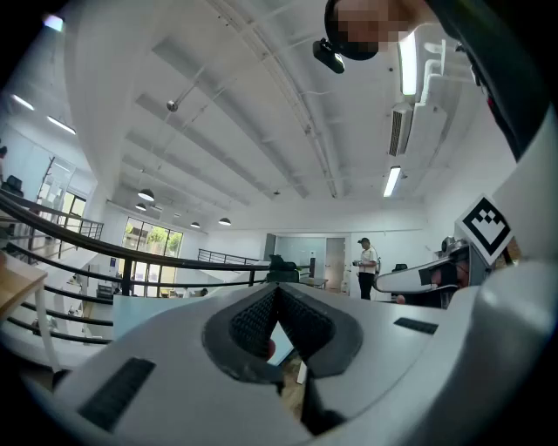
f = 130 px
Query: Is the spot at (272, 263) nearer the camera than the spot at (321, 194), or is it the reverse?
Result: spot at (272, 263)
Query: How far is it from the spot at (386, 240) over to the spot at (321, 194)? Measure in metres. Just the number.
Result: 2.75
Query: Give the depth of the spot at (254, 183) relative to the camera. Measure in metres. Just the number.
Result: 4.71
Query: Determine the distance from the spot at (388, 259) to the spot at (204, 177). Measure in metres. Just the number.
Result: 6.80
Query: The spot at (272, 263) and the spot at (215, 143): distance? Measure in metres. Just the number.
Result: 3.39
